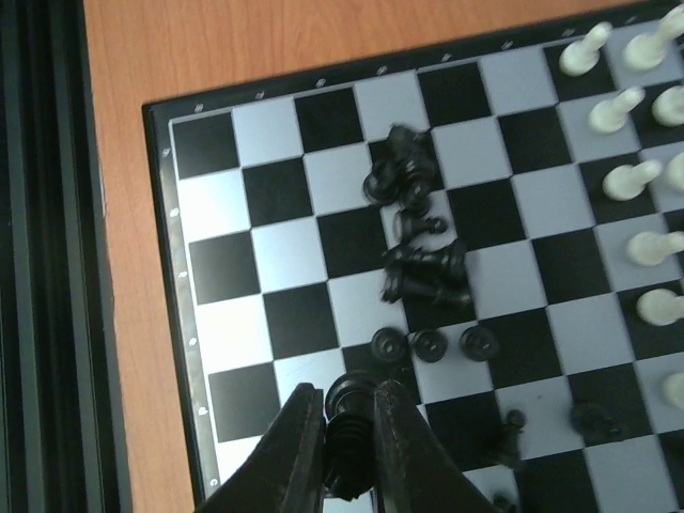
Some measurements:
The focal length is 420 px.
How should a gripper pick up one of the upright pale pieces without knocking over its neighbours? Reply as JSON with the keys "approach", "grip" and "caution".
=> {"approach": "come straight down from above", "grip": "close gently around the narrow upper part", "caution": "keep the fingers clear of nearby pieces and lift straight up"}
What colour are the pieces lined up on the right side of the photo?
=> Creamy white
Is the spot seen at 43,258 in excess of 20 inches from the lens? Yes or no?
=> No
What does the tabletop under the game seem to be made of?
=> Wood, or a wood-look laminate
